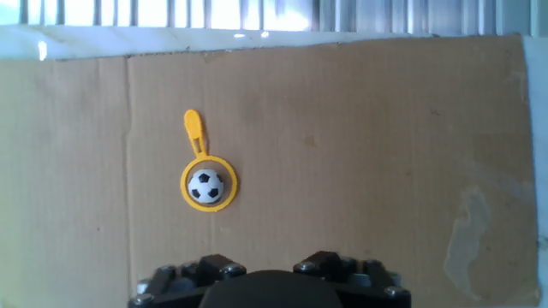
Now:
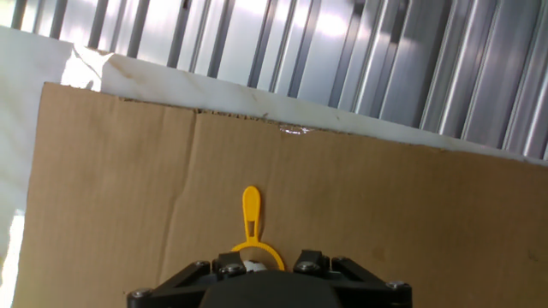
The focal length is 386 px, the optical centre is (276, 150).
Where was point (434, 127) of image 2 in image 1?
[330, 27]
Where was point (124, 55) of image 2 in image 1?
[54, 24]
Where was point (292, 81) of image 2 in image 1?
[204, 15]
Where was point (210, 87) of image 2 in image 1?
[134, 35]
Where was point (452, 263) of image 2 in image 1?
[371, 134]
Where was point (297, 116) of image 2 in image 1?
[215, 43]
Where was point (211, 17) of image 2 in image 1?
out of view
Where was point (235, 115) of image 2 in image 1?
[161, 52]
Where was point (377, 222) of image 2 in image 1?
[302, 115]
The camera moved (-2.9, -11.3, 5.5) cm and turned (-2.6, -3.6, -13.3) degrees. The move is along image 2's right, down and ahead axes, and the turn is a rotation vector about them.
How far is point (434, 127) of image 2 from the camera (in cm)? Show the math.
Match in image 1: (330, 27)
Lens distortion: small
With the camera's turn undone = (330, 27) rotated by (2.6, 3.6, 13.3) degrees = (386, 25)
Shift in y = 25 - 127 = -102 px
Pixels from centre = 25 - 150 = -125 px
Depth = (focal length × move down - pixels from centre × move ahead) / shift = (386 × (-11.3) - (-125) × 5.5) / (-102) = (-4361.8 - (-687.5)) / (-102) = -3674.3 / (-102) = 36.0 cm
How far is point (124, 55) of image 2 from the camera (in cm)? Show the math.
Match in image 1: (54, 24)
Lens distortion: small
With the camera's turn undone = (54, 24) rotated by (2.6, 3.6, 13.3) degrees = (117, -36)
Shift in y = -36 - 55 = -91 px
Pixels from centre = -36 - 150 = -186 px
Depth = (focal length × move down - pixels from centre × move ahead) / shift = (386 × (-11.3) - (-186) × 5.5) / (-91) = (-4361.8 - (-1023)) / (-91) = -3338.8 / (-91) = 36.7 cm
